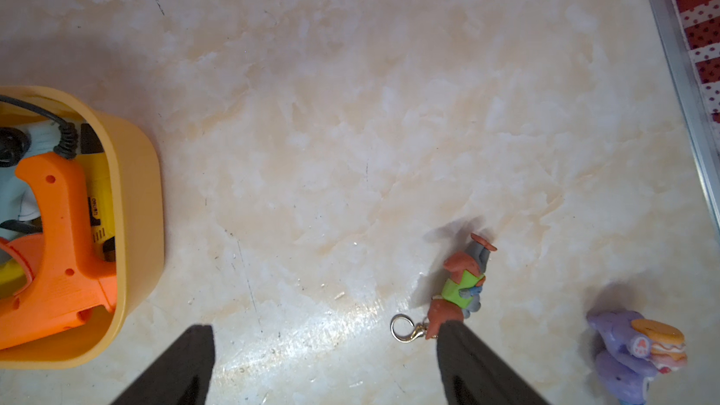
The distance from the fingertips to the orange glue gun at 55,249 is nineteen centimetres.
Counting only the direction the gripper points, the pale blue glue gun at 1,194 is ahead of the jaw tips by thirteen centimetres.
To bring the tool in line with the pale blue glue gun at 1,194, nudge it left.
